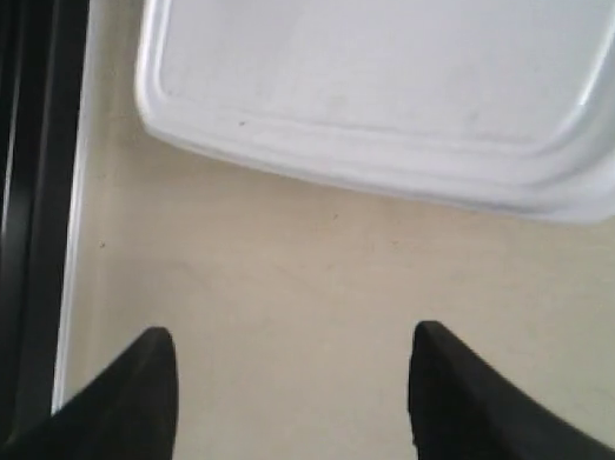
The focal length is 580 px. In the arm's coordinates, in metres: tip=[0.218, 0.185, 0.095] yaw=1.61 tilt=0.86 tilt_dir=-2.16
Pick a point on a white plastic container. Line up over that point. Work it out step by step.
White plastic container: at (496, 82)
Going straight down, the gripper lands at: (492, 334)
Error right in the image: about 0.028 m
Error up in the image: about 0.066 m
Image right, in the arm's axes = (cos(yaw), sin(yaw)) = (cos(1.61), sin(1.61)) = (-0.039, 0.999)
Image up, in the arm's axes = (-sin(yaw), cos(yaw)) = (-0.999, -0.039)
Move = error right * image right + error up * image up = 0.028 * (-0.039, 0.999) + 0.066 * (-0.999, -0.039) = (-0.067, 0.025) m
Target = tip + move = (0.218, 0.185) + (-0.067, 0.025) = (0.151, 0.210) m
Distance to move = sqrt((-0.067)^2 + 0.025^2) = 0.072 m
Lined up before moving (within 0.02 m)? 0.072 >= 0.02, so no
